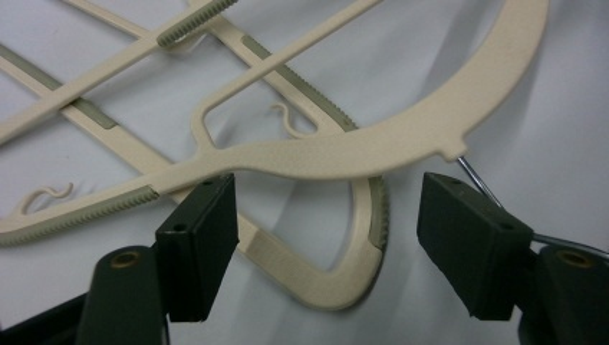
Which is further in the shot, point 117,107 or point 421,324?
point 117,107

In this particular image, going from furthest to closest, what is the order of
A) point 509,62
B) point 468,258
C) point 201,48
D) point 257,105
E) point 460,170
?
point 201,48 > point 257,105 > point 460,170 > point 509,62 > point 468,258

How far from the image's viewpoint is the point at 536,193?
0.11 meters

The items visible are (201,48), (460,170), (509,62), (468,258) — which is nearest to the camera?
(468,258)

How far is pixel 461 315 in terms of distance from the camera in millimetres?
103

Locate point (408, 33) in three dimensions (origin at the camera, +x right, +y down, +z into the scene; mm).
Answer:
(50, -67, 150)

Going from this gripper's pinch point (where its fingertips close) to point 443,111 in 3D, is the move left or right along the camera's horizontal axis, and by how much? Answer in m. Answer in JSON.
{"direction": "right", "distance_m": 0.032}

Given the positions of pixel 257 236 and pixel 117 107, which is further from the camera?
pixel 117 107

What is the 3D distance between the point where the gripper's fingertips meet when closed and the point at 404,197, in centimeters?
3.0

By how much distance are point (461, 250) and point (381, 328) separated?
0.157 feet

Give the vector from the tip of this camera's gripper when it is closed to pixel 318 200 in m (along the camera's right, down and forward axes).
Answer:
(-0.004, 0.004, 0.012)

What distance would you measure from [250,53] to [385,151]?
9.6 centimetres

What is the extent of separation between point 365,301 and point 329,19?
13.1cm

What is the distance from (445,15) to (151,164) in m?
0.16

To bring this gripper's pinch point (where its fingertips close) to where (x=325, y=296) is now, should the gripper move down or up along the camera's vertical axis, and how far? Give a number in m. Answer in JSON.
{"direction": "down", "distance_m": 0.036}

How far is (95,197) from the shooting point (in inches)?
5.42

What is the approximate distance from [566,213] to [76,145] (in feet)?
0.71

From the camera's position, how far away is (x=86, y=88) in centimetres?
16.5

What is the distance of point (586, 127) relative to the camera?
0.397ft

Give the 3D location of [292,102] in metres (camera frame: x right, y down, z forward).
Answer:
(-0.006, -0.032, 0.142)

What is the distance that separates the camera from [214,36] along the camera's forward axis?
6.53 inches

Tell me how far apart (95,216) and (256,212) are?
0.239ft

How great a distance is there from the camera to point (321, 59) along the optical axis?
0.15 meters

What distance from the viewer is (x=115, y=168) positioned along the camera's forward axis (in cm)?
14.7

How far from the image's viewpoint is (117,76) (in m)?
0.17

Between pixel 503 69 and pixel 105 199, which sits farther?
pixel 105 199

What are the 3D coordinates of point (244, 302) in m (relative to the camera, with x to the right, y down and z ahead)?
(-0.022, 0.048, 0.115)
